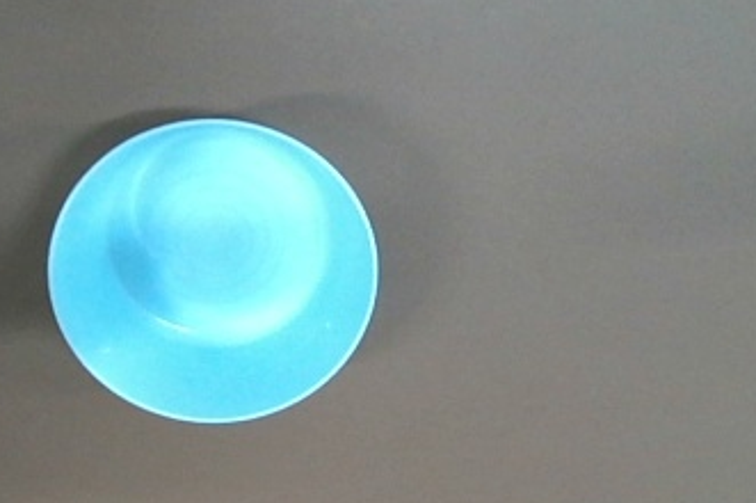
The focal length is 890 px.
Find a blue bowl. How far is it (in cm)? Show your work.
Location: (213, 254)
Edges: (49, 270), (378, 270)
Apparent size = 378 - 49 = 329 px
Physical size ≈ 12.5 cm
Depth = focal length × physical size / apparent size = 890 × 12.5 / 329 = 33.8 cm
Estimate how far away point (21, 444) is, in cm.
40.4
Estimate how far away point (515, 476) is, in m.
0.418
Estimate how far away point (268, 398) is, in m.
0.349
